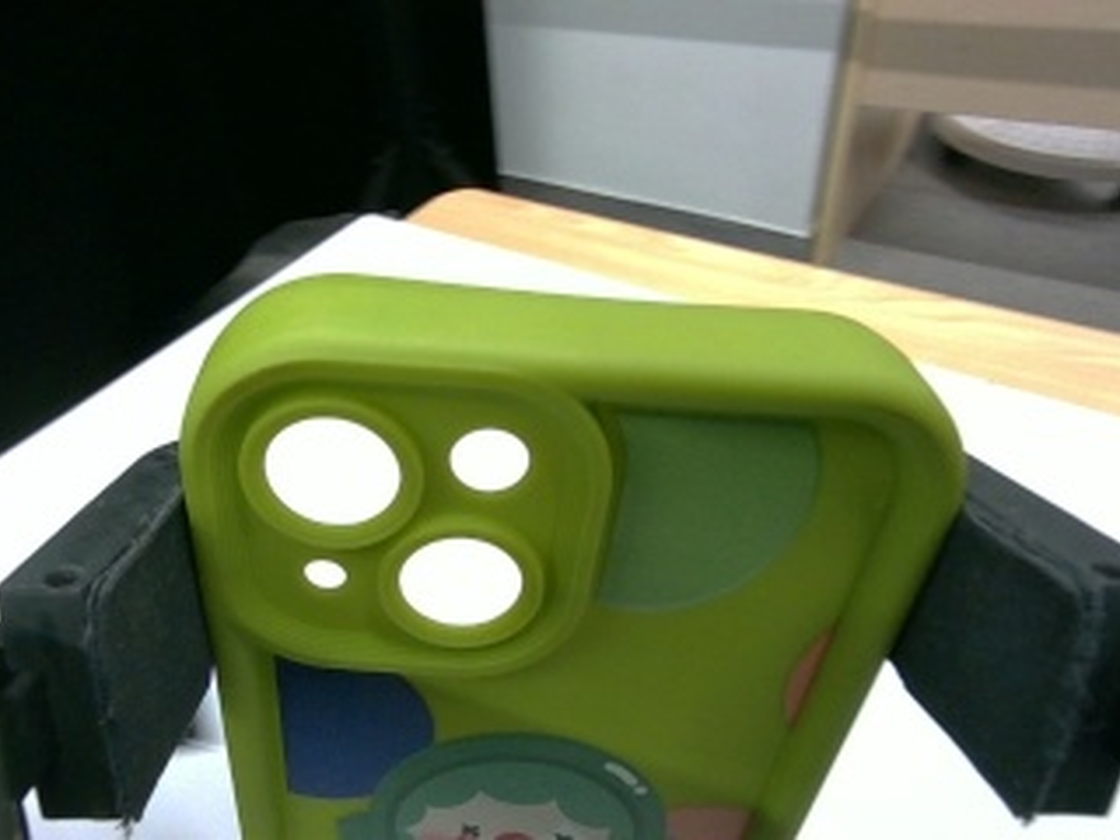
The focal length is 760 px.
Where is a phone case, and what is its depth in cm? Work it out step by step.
Location: (572, 516)
Edges: (201, 558), (929, 558)
Apparent span = 929 - 201 = 728 px
Actual span: about 7.3 cm
Depth = focal length * actual span / apparent span = 760 * 7.3 / 728 = 7.6 cm
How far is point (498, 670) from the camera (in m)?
0.080
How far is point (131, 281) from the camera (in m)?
1.248
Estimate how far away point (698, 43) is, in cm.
136.8
